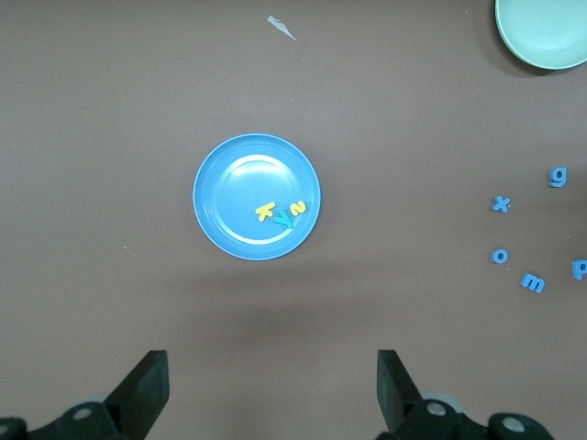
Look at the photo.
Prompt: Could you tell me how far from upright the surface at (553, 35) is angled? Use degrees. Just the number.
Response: 89

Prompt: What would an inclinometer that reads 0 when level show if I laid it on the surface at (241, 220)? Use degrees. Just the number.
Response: 2

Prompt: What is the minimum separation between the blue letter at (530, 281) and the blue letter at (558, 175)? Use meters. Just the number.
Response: 0.152

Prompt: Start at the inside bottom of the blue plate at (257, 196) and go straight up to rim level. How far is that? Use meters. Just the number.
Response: 0.018

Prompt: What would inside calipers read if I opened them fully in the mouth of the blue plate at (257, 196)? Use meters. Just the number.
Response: 0.187

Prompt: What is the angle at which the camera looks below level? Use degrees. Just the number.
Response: 84

